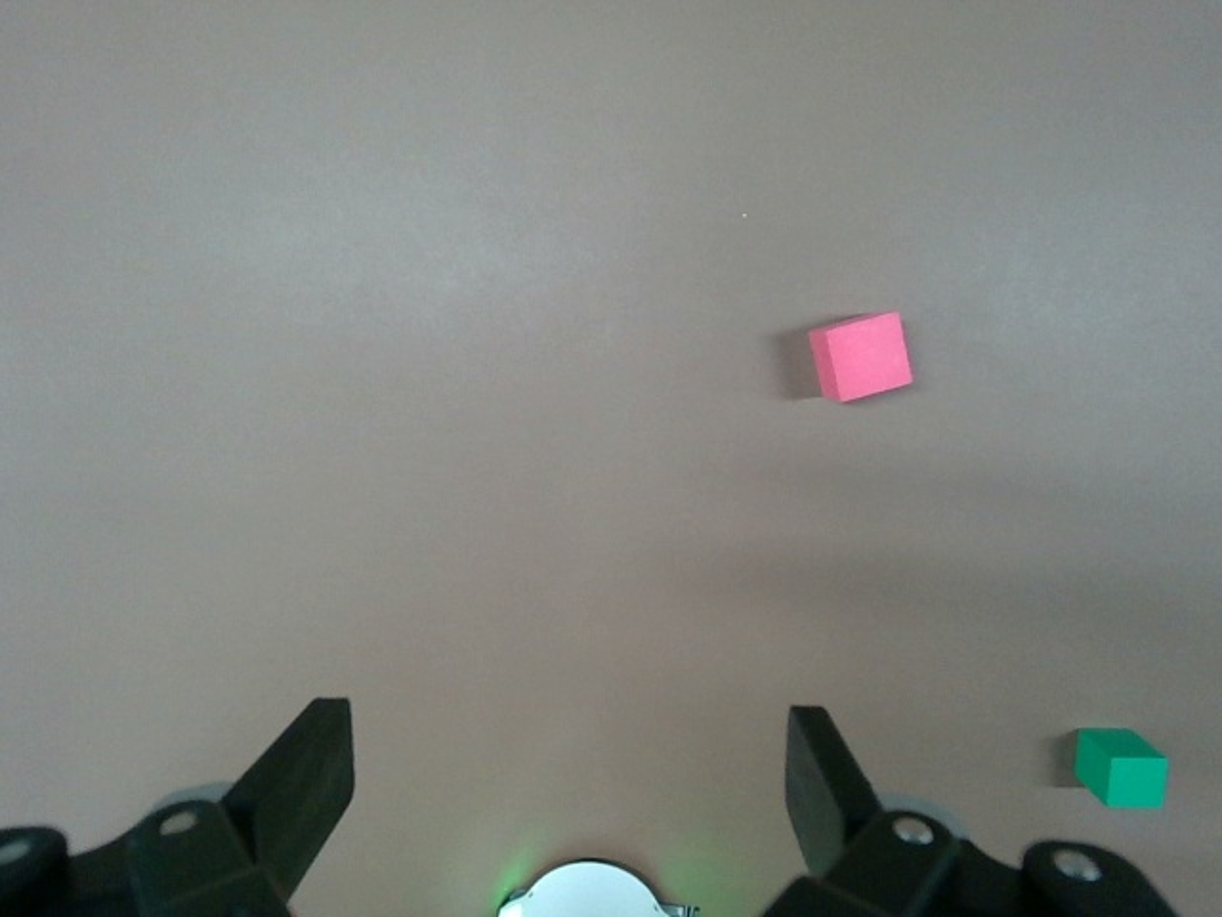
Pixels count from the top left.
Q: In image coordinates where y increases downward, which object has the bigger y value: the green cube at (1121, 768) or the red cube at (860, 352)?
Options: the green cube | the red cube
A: the green cube
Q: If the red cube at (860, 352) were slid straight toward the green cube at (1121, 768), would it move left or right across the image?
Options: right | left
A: right
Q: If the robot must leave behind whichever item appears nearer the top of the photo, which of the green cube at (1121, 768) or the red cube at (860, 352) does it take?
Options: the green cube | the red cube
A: the green cube
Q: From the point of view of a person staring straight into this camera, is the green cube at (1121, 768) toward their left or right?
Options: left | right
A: left
